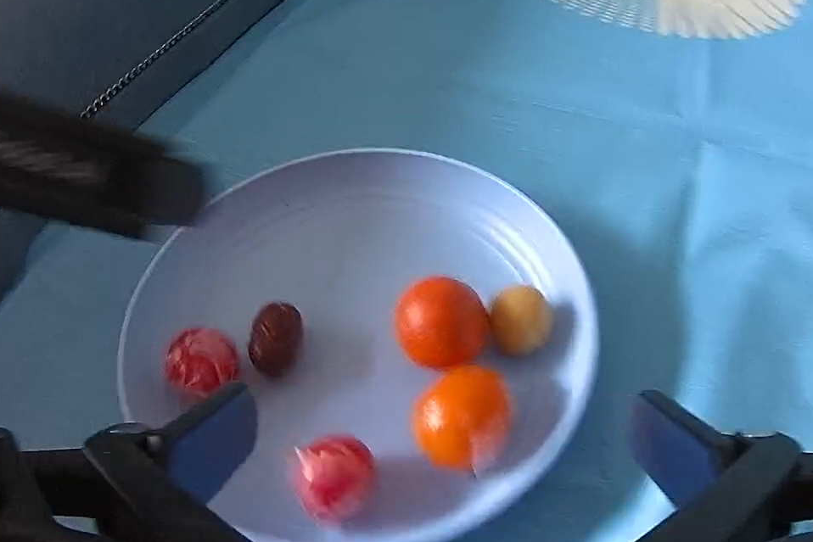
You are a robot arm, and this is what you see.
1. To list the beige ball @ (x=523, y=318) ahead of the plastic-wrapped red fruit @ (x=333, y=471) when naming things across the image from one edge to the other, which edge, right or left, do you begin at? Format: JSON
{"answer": "right"}
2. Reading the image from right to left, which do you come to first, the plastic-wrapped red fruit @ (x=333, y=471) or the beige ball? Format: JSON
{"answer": "the beige ball"}
